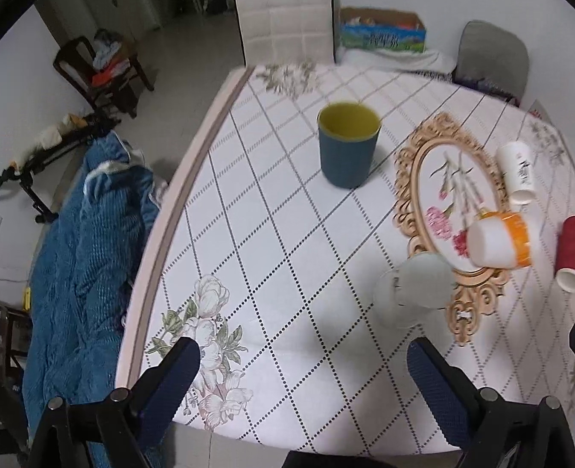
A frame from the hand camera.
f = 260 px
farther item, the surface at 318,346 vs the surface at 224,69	the surface at 224,69
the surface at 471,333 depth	27.4 cm
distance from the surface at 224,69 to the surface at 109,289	221.2 cm
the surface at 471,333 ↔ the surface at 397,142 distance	35.2 cm
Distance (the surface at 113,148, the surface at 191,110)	110.6 cm
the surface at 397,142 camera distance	44.3 cm
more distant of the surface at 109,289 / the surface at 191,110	the surface at 191,110
